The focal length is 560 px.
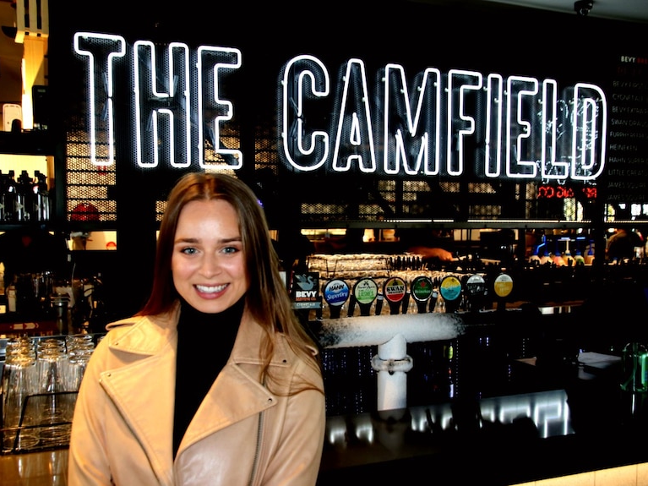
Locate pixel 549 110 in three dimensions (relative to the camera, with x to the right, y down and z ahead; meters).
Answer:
(1.78, -1.04, 4.35)

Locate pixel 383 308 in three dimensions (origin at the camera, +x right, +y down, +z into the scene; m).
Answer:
(0.36, 0.39, 3.34)

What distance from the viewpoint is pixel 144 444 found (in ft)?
4.28

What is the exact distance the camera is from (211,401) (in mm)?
1331

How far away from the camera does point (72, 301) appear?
3795 mm

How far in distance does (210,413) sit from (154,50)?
2.71m

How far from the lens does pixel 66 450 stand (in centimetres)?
181

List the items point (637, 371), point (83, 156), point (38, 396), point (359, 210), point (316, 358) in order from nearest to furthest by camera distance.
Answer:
point (316, 358), point (38, 396), point (637, 371), point (83, 156), point (359, 210)

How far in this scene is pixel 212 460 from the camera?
4.25 feet

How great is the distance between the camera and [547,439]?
75.6 inches

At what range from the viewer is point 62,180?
3.35 meters

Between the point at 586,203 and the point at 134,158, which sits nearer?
the point at 134,158

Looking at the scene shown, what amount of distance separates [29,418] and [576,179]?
4134 millimetres

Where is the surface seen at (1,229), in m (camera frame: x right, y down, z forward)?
(-1.91, -0.08, 3.33)

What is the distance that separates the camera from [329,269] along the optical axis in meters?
4.09

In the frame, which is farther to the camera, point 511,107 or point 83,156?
point 511,107

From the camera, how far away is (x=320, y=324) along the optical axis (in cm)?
213

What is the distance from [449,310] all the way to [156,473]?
2043 mm

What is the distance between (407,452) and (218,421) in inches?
31.1

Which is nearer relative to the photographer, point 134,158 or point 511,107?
point 134,158

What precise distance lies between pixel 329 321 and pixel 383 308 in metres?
1.20

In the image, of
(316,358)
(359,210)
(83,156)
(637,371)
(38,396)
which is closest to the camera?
(316,358)

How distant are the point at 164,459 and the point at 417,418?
42.0 inches
